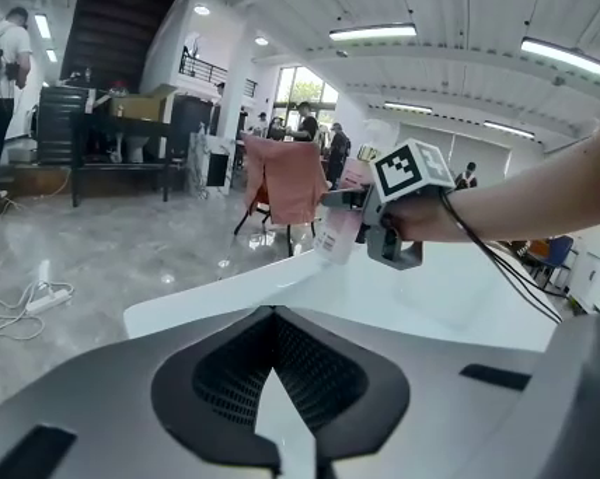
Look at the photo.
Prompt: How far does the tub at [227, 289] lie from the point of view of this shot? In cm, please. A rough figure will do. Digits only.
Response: 32

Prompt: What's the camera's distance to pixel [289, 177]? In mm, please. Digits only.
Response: 1375

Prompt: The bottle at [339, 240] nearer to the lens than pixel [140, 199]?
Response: Yes.

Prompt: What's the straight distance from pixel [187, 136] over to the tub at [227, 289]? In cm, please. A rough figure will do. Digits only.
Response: 291

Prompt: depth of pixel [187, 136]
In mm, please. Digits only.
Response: 2394

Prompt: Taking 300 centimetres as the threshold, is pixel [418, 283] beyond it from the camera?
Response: No.

